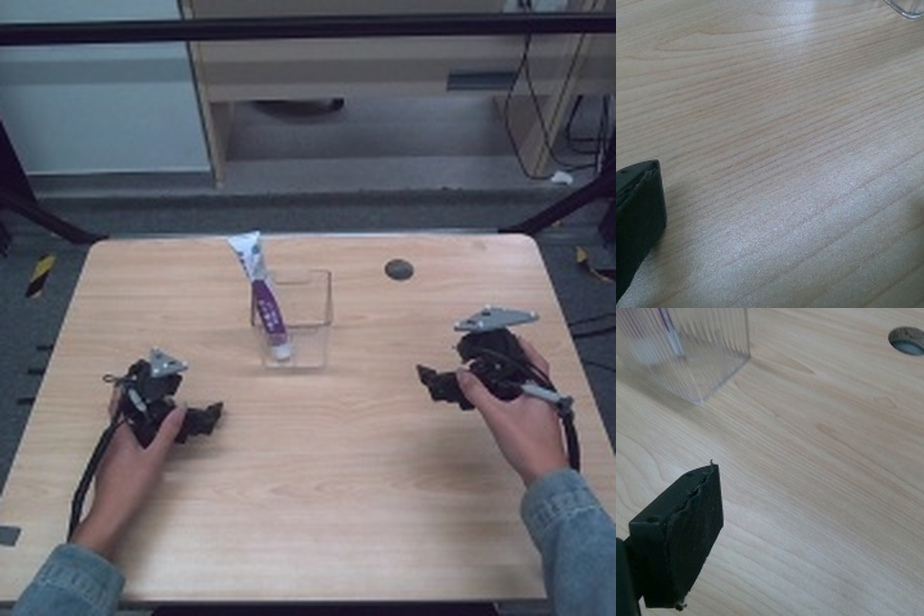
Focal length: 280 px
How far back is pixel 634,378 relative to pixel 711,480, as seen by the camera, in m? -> 0.19 m
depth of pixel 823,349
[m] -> 0.28 m
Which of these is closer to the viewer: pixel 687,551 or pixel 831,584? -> Pixel 687,551
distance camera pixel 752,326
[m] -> 0.31 m
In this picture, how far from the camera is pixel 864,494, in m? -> 0.20 m
